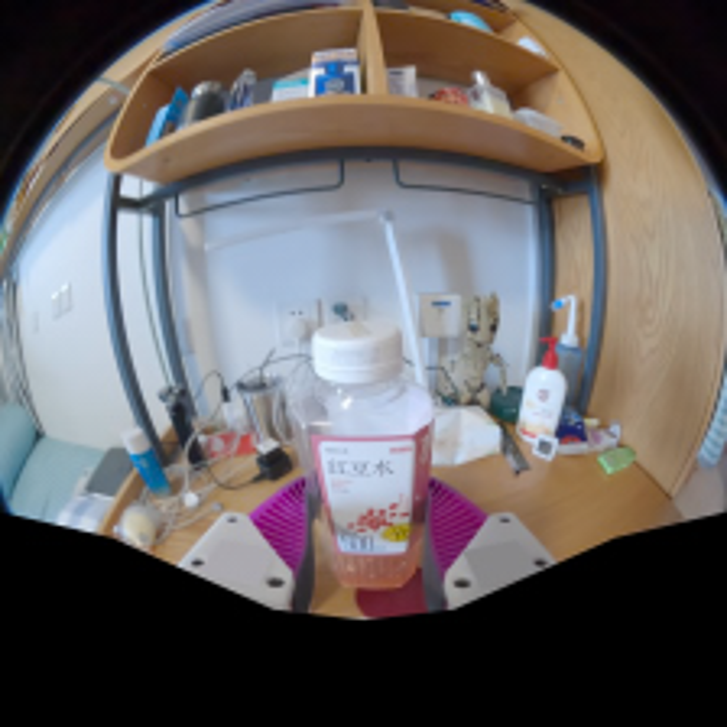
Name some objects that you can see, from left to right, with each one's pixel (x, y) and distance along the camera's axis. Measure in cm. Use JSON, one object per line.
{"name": "blue spray can", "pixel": [141, 452], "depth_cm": 30.0}
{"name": "metal cup", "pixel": [258, 397], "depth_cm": 43.8}
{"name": "black power adapter", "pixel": [274, 462], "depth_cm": 40.0}
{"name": "white wall socket", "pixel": [306, 309], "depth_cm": 53.5}
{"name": "white wall socket", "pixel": [358, 306], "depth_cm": 54.6}
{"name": "white wall socket", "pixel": [439, 316], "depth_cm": 52.5}
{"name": "white tissue pack", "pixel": [465, 433], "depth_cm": 41.6}
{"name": "white pump bottle", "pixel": [543, 391], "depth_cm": 39.0}

